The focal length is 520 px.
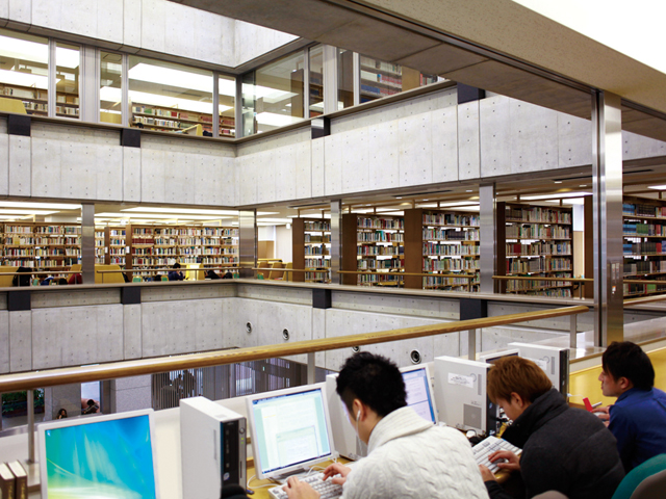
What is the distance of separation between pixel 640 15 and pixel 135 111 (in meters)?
9.06

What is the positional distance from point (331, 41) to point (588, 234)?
616cm

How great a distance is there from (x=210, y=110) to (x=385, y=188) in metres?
5.17

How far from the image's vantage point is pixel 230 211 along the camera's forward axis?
1230cm

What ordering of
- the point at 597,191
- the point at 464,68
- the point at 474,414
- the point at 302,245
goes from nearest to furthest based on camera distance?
the point at 474,414
the point at 464,68
the point at 597,191
the point at 302,245

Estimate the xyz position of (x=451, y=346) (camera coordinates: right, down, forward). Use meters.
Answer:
(1.64, 1.35, 7.20)

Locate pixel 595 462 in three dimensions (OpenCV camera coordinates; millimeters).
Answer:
(930, 753, 1834)

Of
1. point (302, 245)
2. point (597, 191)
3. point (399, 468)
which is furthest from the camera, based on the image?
point (302, 245)

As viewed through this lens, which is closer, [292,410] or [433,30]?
[292,410]

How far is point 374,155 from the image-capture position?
8.56 m

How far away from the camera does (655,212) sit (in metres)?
8.92

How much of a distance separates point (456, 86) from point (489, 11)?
488cm

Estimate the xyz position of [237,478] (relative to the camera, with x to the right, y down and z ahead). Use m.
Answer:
(-0.30, 0.73, 1.66)

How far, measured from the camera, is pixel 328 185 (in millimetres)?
9312

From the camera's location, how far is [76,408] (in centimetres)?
960

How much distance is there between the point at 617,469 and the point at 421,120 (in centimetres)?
655

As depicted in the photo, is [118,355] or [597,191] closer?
[597,191]

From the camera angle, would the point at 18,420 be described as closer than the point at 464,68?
No

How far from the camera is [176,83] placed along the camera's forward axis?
1102 centimetres

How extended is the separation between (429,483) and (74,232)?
45.2ft

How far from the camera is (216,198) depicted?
11172 millimetres

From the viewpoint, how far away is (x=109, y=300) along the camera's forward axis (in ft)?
31.5

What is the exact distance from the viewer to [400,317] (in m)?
7.96
